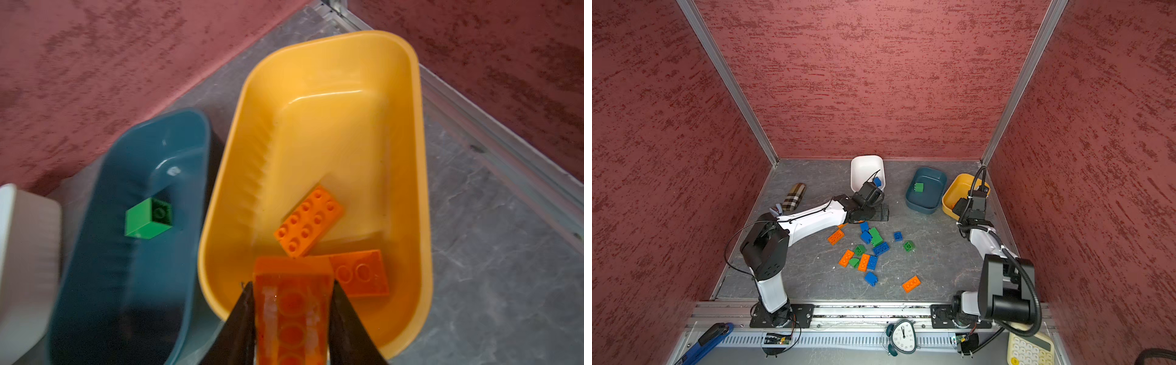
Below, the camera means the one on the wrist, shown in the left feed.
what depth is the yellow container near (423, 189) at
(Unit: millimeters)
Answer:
Maybe 129 millimeters.
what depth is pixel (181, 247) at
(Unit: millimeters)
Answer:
Maybe 251 millimeters.
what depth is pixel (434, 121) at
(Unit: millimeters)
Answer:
Maybe 208 millimeters.
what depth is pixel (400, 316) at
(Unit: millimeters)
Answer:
Maybe 125 millimeters.
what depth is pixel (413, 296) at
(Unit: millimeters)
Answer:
Maybe 122 millimeters.
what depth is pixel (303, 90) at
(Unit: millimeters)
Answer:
Maybe 256 millimeters.
